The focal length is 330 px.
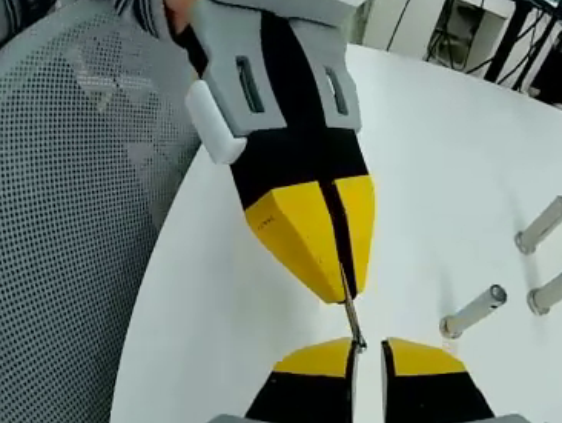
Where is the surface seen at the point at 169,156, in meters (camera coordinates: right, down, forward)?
(-0.102, -0.048, 0.280)

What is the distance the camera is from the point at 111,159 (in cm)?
22.0

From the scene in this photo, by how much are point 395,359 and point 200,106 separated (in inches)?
4.17

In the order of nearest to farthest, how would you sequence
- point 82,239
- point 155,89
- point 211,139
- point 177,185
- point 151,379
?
point 211,139, point 151,379, point 82,239, point 155,89, point 177,185

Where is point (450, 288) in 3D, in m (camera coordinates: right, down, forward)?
(0.126, 0.061, 0.218)

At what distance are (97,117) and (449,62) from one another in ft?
8.304

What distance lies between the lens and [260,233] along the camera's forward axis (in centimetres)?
11.6

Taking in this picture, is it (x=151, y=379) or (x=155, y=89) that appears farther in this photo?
(x=155, y=89)

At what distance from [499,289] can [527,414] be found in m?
0.117

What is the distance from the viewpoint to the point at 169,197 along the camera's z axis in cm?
28.6

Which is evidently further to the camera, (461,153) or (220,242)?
(461,153)

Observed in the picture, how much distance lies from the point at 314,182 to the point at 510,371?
0.684 ft

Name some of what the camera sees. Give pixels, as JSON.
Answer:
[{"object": "cotter pin", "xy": [350, 317]}]

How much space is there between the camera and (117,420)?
15.6 cm

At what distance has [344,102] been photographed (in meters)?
0.138

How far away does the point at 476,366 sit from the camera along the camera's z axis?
0.180m

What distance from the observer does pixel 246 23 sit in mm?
118

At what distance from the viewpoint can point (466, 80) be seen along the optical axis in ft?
1.385
